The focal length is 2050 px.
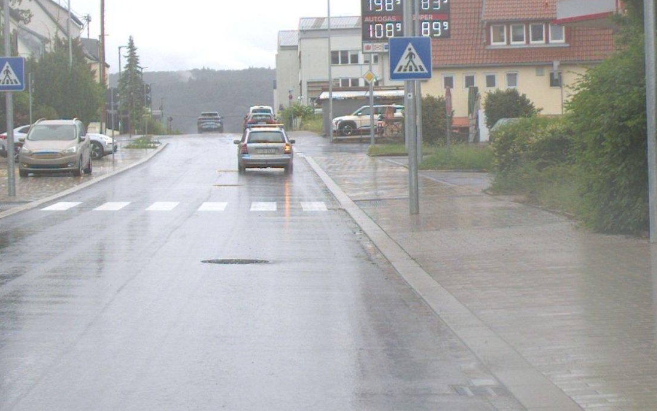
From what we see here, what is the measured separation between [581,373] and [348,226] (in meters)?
22.7

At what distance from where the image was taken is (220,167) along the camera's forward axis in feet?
118

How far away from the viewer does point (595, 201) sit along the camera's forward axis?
3029cm

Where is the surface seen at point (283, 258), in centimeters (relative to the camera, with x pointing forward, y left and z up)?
(3605, 78, -93)

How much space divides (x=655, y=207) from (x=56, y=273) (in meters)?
22.1

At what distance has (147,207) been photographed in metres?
46.0

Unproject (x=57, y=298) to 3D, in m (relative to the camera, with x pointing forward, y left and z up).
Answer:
(46.01, 6.08, -2.08)

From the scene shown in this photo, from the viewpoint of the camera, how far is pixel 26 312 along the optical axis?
45.9 meters

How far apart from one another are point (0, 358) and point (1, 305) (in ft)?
3.84

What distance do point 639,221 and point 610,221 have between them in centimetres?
157

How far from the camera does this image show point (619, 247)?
24.3m

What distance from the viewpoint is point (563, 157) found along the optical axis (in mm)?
42623

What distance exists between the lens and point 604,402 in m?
11.7

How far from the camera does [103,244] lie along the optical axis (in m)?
45.9

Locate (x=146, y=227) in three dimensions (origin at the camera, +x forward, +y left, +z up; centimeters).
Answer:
(4606, 409, -48)

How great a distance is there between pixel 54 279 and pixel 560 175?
13158mm

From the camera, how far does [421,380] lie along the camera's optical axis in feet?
118
